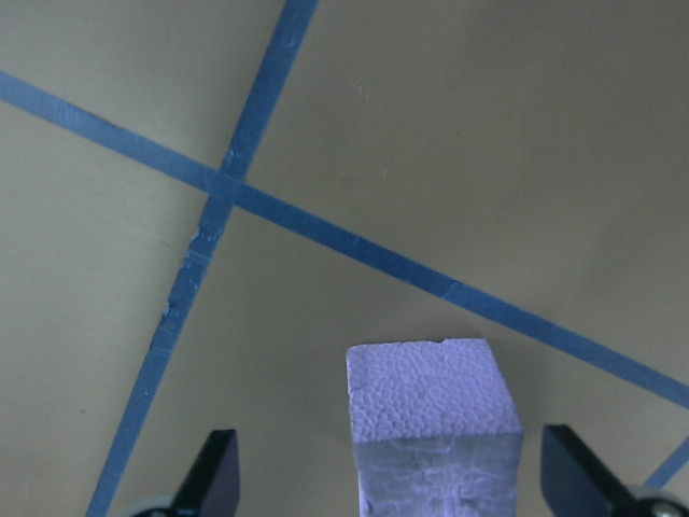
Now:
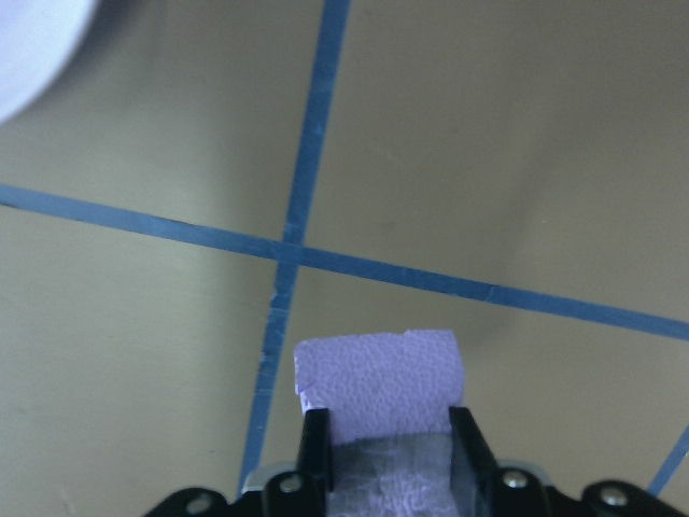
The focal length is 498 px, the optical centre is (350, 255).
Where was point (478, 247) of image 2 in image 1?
[446, 231]
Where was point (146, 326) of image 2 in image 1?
[33, 240]
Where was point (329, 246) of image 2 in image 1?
[275, 190]
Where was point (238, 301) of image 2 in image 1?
[151, 232]
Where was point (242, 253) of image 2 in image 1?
[168, 174]
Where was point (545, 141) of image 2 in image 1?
[549, 122]
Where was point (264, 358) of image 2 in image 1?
[167, 309]
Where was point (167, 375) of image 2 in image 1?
[47, 306]
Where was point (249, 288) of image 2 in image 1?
[167, 219]
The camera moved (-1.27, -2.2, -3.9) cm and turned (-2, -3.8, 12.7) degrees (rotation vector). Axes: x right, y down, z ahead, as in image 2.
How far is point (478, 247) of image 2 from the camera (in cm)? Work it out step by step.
Same point in image 1: (446, 231)
Lens distortion: small
Without the rotation = (446, 231) rotated by (2, 3.8, -12.7) degrees = (471, 189)
Disparity in y = 189 − 247 = -58 px
Pixels from centre = 189 − 255 = -66 px
Depth = (focal length × move down − pixels from centre × move ahead) / disparity = (498 × (-2.2) − (-66) × (-3.9)) / (-58) = (-1095.6 − 257.4) / (-58) = -1353 / (-58) = 23.3 cm
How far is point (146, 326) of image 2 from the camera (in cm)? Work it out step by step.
Same point in image 1: (33, 240)
Lens distortion: small
Without the rotation = (33, 240) rotated by (2, 3.8, -12.7) degrees = (80, 287)
Disparity in x = 80 − 146 = -66 px
Pixels from centre = 80 − 350 = -270 px
Depth = (focal length × move right − pixels from centre × move ahead) / disparity = (498 × (-1.27) − (-270) × (-3.9)) / (-66) = (-632.46 − 1053) / (-66) = -1685.46 / (-66) = 25.5 cm
